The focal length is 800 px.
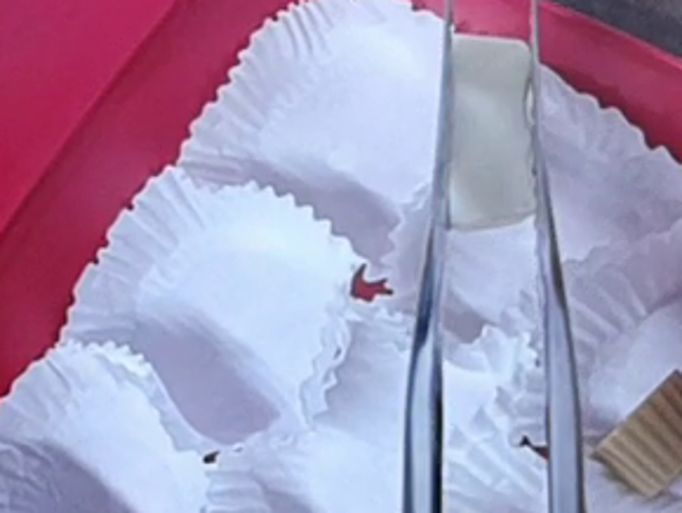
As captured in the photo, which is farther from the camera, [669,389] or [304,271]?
[304,271]

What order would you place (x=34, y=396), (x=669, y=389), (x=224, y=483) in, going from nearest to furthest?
1. (x=669, y=389)
2. (x=224, y=483)
3. (x=34, y=396)

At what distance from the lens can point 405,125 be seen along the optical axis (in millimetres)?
203

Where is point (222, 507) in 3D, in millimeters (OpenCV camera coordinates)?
(-28, 56, 176)

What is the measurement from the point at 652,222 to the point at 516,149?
49 mm

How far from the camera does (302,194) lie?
0.208m

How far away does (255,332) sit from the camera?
200 mm

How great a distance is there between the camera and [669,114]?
0.497 feet

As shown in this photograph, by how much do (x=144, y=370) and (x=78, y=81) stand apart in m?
0.135

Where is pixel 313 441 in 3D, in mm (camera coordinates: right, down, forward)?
(-7, 43, 184)

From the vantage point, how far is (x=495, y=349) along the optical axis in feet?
0.521

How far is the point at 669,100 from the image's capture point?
14.6cm

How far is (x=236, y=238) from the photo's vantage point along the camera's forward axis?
0.657 ft

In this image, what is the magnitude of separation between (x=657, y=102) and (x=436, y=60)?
0.198 ft

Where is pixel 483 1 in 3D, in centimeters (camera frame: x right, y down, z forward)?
(2.9, -5.6, 16.6)

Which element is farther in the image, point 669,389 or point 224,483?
point 224,483

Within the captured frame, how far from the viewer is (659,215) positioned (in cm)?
15.9

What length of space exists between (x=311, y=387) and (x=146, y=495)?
53 mm

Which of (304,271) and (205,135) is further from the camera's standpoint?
(205,135)

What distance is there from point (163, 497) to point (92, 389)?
1.37 inches

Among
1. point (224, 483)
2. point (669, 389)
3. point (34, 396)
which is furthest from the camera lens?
point (34, 396)

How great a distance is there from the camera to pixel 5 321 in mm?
191

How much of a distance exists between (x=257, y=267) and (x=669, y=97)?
10.5cm
